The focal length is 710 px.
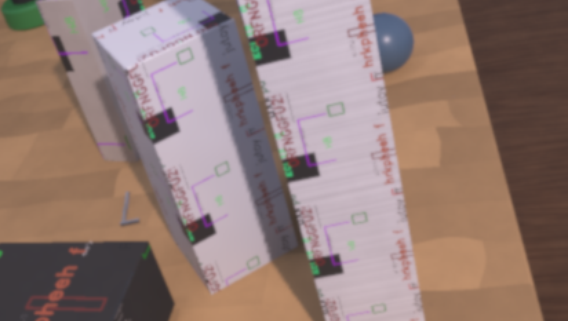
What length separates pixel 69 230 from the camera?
0.599 m

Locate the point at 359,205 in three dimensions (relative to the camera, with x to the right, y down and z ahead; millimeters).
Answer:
(39, 23, 385)

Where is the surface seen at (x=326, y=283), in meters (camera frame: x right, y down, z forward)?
(0.023, 0.069, 0.416)

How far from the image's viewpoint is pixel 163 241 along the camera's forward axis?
56.4 centimetres

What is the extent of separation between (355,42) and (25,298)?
0.898 feet

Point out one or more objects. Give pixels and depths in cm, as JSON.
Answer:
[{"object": "box", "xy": [200, 135], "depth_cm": 44.3}]

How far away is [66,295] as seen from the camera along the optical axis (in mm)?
444

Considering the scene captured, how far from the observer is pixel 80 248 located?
47.8 cm

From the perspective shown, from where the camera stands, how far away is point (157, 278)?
0.482 meters

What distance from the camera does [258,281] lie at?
51.0 cm

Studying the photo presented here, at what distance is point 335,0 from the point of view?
1.029 feet

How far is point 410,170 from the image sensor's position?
57.2 cm
